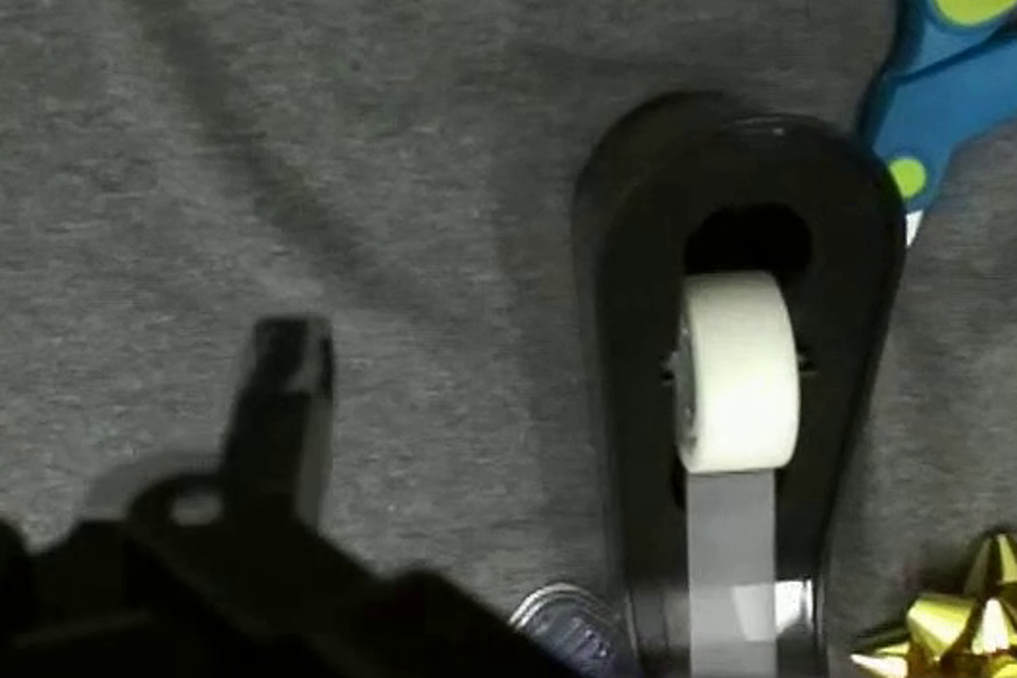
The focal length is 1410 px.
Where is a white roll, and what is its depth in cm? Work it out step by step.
Location: (734, 365)
Edge pixels: (730, 272), (741, 470)
Size in pixels = √((741 - 730)² + (470 - 272)²) = 198 px
Physical size ≈ 4.1 cm
Depth = focal length · physical size / size in pixels = 1410 · 4.1 / 198 = 29.2 cm
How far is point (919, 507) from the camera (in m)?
0.37
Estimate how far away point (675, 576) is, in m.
0.31
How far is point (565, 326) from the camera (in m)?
0.35
